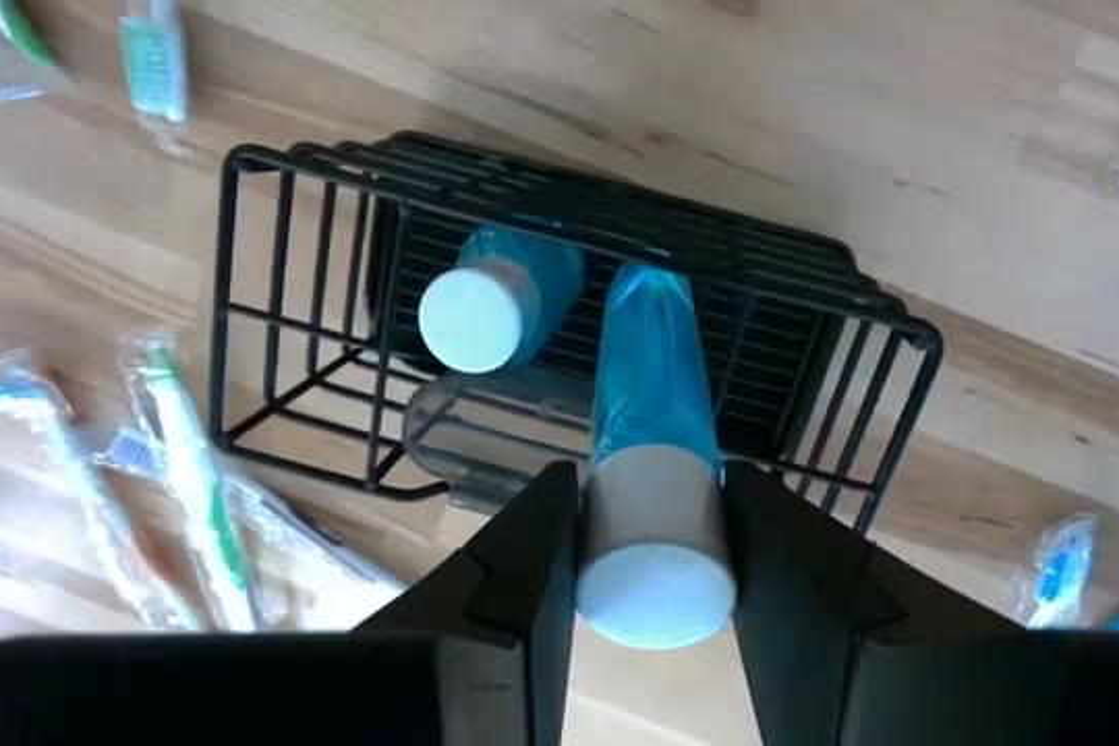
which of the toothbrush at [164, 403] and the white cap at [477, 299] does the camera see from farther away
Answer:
The toothbrush sits farther back.
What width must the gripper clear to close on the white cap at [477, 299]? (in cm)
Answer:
I'd put it at 2.2 centimetres.
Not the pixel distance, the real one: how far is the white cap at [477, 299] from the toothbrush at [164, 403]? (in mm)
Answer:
That's roughly 191 millimetres.
